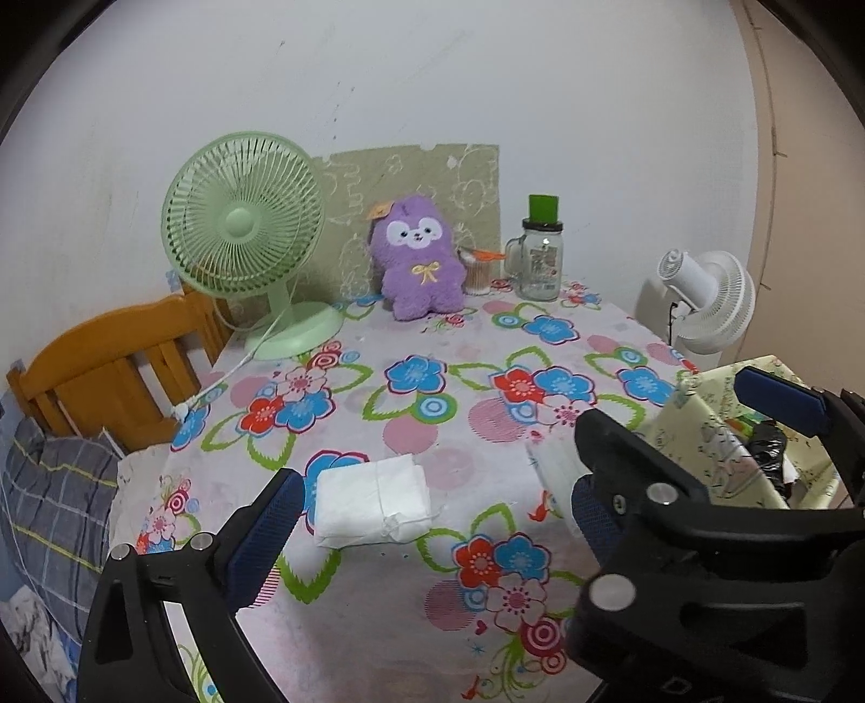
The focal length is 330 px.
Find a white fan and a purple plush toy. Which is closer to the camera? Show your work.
White fan: at (713, 284), depth ≈ 58.7 cm
Purple plush toy: at (412, 247), depth ≈ 49.6 cm
Depths: 49.6 < 58.7
Closer: purple plush toy
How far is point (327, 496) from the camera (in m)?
0.24
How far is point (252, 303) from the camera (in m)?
0.58
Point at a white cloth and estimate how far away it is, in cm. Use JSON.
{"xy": [377, 501], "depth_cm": 22.9}
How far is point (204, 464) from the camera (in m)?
0.29
